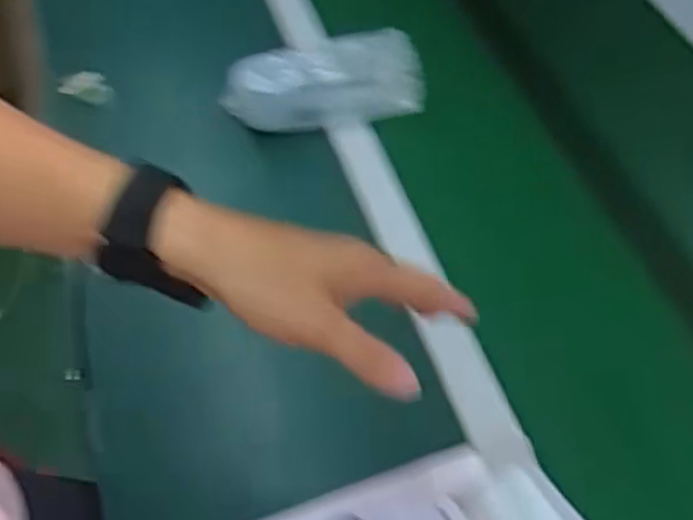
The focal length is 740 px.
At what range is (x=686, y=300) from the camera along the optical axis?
0.745m

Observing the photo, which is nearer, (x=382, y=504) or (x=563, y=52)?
(x=382, y=504)

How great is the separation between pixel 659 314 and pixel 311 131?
41.8 centimetres

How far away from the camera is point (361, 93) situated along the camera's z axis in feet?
2.677

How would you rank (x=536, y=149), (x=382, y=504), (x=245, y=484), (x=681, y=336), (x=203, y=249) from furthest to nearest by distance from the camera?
1. (x=536, y=149)
2. (x=681, y=336)
3. (x=245, y=484)
4. (x=382, y=504)
5. (x=203, y=249)

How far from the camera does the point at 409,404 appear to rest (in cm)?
60.7

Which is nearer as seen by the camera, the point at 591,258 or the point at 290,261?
the point at 290,261

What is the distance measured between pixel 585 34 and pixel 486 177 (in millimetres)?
185

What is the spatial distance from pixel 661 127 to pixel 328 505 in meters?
0.511

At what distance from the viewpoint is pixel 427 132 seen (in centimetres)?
85.9

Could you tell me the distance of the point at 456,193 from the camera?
0.865 m

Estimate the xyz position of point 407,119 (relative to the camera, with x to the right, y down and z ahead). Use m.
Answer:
(0.071, -0.163, 0.858)

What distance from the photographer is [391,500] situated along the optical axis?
1.696ft

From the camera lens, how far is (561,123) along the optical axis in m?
0.801

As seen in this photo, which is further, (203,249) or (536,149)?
(536,149)

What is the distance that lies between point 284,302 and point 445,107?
530 millimetres

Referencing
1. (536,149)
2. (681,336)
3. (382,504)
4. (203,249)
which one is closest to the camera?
(203,249)

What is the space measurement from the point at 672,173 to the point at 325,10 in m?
0.921

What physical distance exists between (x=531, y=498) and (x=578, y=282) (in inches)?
13.87

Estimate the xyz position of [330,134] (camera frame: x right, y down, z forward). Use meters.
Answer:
(-0.018, -0.141, 0.836)

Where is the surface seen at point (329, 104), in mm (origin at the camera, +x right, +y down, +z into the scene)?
(-19, -172, 820)

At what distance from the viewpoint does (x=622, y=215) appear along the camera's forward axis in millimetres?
789

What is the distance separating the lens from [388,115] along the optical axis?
0.833m
